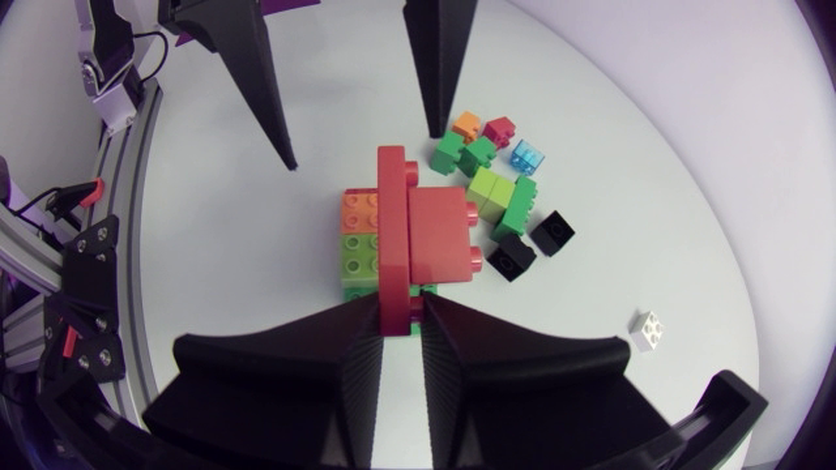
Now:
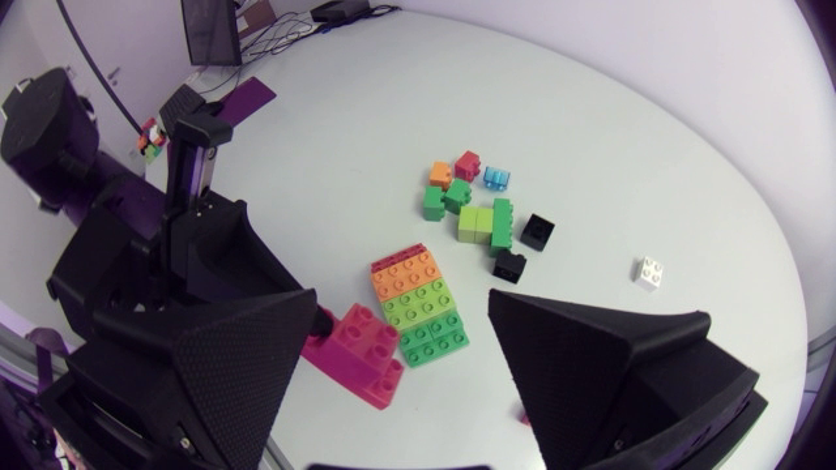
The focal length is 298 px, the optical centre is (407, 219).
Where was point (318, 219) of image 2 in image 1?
[307, 121]
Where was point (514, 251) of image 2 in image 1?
[524, 241]
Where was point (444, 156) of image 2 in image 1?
[478, 110]
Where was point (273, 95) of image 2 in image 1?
[317, 2]
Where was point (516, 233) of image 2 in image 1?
[530, 224]
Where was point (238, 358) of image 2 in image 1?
on the gripper
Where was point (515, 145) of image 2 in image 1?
[553, 137]
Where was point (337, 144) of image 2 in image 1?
[364, 59]
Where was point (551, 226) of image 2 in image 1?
[571, 233]
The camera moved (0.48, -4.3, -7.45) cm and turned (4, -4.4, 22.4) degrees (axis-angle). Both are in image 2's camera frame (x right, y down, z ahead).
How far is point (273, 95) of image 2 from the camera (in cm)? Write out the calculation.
Same point in image 1: (317, 2)
Lens distortion: too large to triangulate
Estimated depth ≈ 63.8 cm
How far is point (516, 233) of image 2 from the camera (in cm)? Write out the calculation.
Same point in image 1: (530, 224)
Lens distortion: too large to triangulate
Estimated depth ≈ 34.4 cm
